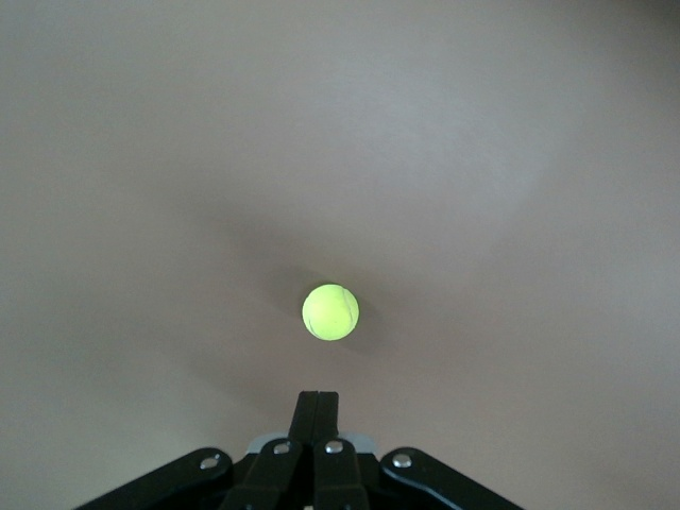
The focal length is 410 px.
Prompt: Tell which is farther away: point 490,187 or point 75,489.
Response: point 75,489

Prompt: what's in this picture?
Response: a bright yellow-green tennis ball sits on a plain greyish surface, with a black gripper at the bottom of the view.

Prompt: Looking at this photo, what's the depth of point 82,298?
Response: roughly 20.8 inches

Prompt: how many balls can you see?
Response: just one

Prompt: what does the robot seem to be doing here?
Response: reaching to pick up a tennis ball

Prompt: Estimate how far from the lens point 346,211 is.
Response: roughly 19.3 inches

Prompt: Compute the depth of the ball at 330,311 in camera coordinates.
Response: roughly 19.1 inches

